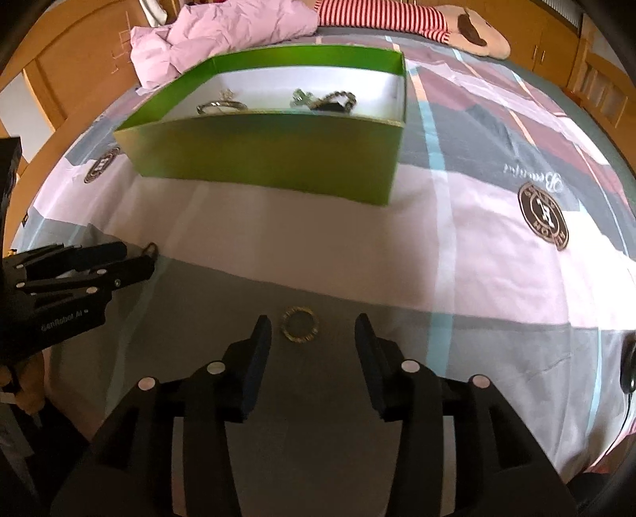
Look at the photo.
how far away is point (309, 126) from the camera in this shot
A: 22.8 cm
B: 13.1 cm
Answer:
B
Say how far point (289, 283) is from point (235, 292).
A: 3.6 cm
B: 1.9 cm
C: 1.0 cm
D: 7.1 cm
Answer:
A
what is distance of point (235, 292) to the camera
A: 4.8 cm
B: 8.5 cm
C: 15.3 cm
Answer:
C
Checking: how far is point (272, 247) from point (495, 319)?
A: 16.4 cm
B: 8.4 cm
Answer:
A
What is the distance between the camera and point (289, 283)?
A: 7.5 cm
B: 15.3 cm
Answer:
B
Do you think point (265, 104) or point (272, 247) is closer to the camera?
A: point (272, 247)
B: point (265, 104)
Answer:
A
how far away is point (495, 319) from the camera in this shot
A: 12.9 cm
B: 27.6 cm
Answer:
A
